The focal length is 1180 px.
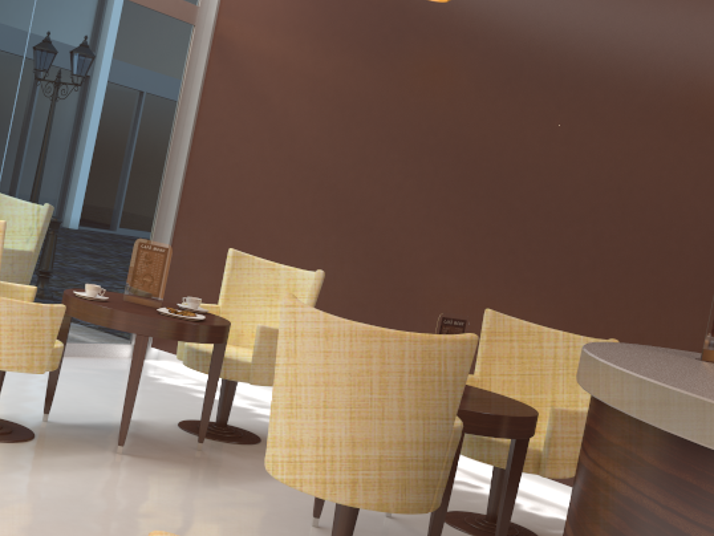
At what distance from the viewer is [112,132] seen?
26.3 feet

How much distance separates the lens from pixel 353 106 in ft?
26.0

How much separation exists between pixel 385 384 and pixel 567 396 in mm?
2091

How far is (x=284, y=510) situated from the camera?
529cm

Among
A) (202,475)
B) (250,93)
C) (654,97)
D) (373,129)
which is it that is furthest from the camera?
(250,93)

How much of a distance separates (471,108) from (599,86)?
85 cm

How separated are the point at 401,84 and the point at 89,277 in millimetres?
2540

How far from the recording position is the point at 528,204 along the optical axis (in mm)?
7120

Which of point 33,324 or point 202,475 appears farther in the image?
point 202,475

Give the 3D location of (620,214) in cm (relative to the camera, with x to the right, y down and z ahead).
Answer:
(147, -31, 674)

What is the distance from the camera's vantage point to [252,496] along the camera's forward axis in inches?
212

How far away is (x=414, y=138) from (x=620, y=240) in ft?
5.20

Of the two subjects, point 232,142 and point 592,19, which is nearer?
point 592,19

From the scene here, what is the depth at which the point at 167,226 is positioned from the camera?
8654 millimetres

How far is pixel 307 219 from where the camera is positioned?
8056 mm

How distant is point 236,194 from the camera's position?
27.5ft

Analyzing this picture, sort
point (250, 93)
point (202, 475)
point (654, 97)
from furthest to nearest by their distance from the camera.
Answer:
point (250, 93), point (654, 97), point (202, 475)

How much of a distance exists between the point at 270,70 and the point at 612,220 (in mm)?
2809

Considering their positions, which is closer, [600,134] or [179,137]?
[600,134]

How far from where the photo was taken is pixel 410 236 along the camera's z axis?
7.60m

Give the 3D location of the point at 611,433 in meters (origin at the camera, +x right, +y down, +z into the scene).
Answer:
(0.65, 0.42, 3.10)

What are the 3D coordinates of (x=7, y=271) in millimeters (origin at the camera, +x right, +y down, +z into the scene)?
(-2258, 25, 7463)

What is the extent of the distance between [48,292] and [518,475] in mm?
3867
